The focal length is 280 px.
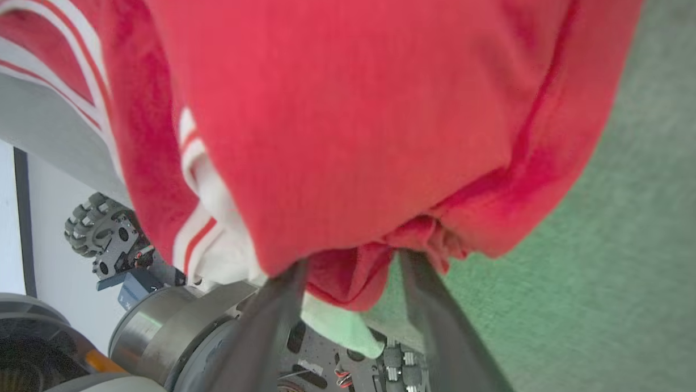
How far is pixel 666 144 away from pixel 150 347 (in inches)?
15.67

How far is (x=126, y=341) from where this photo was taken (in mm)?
289

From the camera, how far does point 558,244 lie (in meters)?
0.097

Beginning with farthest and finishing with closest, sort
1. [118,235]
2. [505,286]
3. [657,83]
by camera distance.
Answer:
[118,235] > [505,286] > [657,83]

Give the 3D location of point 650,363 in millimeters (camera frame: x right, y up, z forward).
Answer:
(107, -59, 89)

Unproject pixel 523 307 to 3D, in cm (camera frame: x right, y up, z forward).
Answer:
(6.8, -4.3, 10.5)

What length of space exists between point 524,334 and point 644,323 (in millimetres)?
38

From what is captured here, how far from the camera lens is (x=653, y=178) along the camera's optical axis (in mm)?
84

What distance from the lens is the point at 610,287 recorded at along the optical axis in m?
0.093

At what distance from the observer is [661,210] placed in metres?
0.084

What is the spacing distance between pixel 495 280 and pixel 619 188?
50mm

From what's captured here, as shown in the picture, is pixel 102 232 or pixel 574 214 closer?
pixel 574 214

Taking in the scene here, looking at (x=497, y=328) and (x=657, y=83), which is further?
(x=497, y=328)

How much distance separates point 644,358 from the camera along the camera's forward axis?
9.0 centimetres

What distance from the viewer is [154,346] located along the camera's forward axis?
0.911 feet

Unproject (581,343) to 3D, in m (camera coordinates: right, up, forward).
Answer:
(0.088, -0.055, 0.099)

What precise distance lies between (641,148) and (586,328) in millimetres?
65

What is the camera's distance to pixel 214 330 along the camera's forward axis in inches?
11.76

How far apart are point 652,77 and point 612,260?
0.189 ft

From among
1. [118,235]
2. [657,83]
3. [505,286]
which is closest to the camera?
[657,83]

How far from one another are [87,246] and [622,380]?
628 millimetres

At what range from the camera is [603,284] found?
3.67 inches
